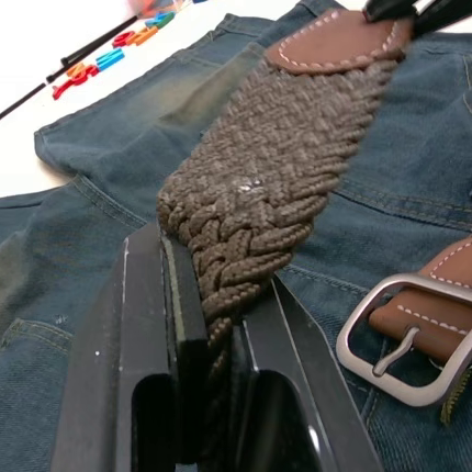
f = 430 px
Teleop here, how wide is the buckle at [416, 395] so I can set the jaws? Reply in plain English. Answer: I'd estimate 0.042 meters.
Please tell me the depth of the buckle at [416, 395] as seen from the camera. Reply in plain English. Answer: 0.128 meters or so.
